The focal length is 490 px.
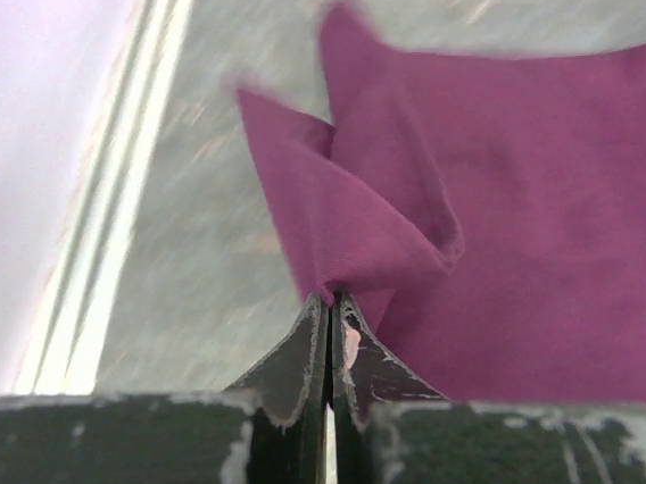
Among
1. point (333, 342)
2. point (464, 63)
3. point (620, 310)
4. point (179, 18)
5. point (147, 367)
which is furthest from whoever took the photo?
point (179, 18)

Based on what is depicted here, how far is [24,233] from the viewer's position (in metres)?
0.371

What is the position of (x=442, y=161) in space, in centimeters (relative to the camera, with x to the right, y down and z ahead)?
(8.6, -5.7, 34.9)

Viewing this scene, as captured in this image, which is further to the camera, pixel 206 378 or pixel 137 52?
pixel 137 52

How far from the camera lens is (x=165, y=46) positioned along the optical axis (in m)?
0.415

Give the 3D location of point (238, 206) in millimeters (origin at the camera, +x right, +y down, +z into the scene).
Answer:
(-63, -27, 369)

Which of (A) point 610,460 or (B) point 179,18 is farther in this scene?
(B) point 179,18

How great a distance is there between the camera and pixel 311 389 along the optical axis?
0.081 meters

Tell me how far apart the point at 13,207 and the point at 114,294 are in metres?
0.098

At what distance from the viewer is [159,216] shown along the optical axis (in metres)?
0.372

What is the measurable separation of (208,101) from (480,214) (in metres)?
0.228

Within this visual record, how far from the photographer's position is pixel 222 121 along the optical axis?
39.0 centimetres

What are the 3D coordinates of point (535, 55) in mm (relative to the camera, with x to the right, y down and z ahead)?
(170, -150, 388)

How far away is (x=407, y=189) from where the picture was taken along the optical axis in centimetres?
32.6

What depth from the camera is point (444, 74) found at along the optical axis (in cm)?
37.7

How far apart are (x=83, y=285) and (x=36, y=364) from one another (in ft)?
0.204

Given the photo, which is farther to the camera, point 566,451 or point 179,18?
point 179,18

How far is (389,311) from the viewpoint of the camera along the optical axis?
32.1 cm

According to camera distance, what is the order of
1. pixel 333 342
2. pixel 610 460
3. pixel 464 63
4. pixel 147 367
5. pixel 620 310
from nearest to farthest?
1. pixel 610 460
2. pixel 333 342
3. pixel 620 310
4. pixel 147 367
5. pixel 464 63

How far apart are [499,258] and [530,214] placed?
0.134 ft

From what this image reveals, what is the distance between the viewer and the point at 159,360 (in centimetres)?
34.2

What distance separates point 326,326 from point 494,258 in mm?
244

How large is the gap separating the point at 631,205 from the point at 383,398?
0.341 m
